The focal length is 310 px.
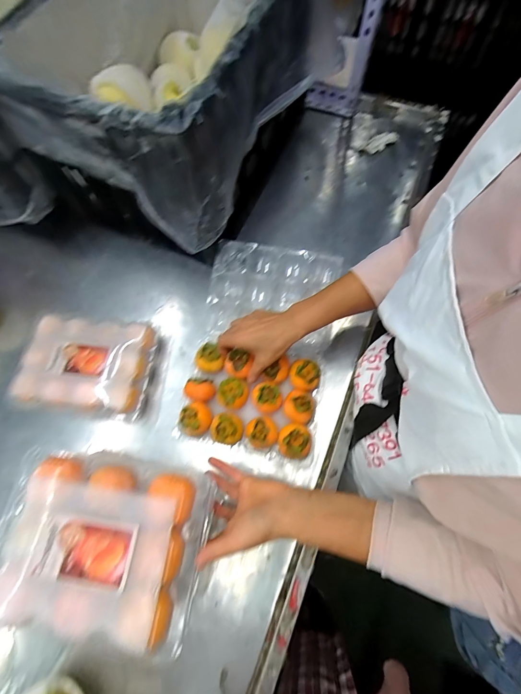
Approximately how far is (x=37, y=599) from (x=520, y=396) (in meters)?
0.45

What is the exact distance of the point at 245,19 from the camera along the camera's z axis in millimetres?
412

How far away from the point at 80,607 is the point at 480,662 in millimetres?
536

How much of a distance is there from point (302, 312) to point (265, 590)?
1.257ft

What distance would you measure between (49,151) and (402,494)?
2.237ft

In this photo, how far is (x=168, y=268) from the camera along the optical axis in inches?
24.06

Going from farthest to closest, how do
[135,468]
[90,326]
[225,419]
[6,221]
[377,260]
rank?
[6,221] > [90,326] > [225,419] > [377,260] > [135,468]

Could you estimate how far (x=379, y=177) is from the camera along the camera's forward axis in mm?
655

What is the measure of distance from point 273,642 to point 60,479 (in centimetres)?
32.3

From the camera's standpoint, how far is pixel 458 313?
0.23 metres

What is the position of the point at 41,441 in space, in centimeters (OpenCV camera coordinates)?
(-35.8, 15.4, 51.2)

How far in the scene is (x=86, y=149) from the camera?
0.45m

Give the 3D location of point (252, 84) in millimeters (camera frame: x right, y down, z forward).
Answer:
(-12, -376, 448)

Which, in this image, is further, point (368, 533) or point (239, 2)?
point (239, 2)

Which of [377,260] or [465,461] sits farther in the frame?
[377,260]

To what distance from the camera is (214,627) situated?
0.42 m

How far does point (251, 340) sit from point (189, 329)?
0.576 feet

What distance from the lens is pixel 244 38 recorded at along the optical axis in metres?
0.40

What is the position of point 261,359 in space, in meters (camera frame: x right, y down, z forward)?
(0.002, 0.018, 0.458)

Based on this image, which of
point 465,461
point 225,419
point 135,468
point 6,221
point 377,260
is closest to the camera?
point 465,461

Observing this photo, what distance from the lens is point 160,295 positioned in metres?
0.59

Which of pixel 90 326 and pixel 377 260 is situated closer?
pixel 377 260

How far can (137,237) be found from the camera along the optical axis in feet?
2.06
